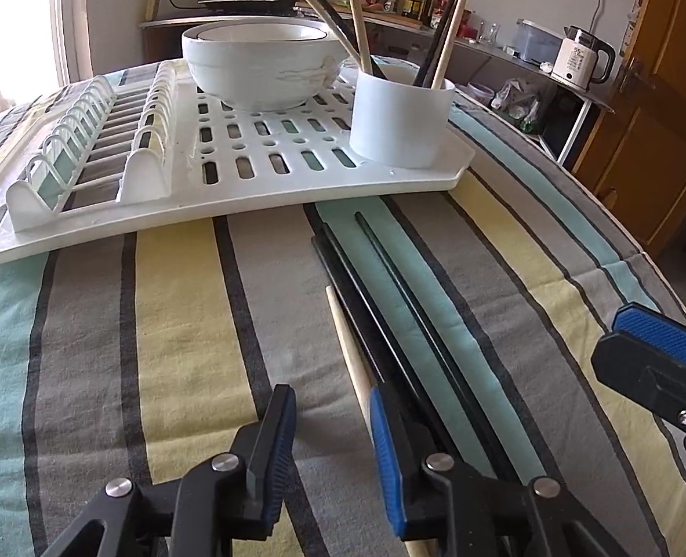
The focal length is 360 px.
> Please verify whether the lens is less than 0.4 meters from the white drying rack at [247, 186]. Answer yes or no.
yes
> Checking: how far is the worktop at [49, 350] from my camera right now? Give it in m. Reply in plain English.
0.119 meters from the camera.
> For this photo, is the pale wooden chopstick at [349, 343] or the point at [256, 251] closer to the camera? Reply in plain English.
That's the pale wooden chopstick at [349, 343].
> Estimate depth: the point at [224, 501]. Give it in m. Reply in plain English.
Depth: 0.064 meters.
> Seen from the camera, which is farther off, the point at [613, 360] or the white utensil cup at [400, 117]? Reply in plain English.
Farther: the white utensil cup at [400, 117]
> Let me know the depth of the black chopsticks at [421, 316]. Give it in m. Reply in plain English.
About 0.164 meters from the camera.
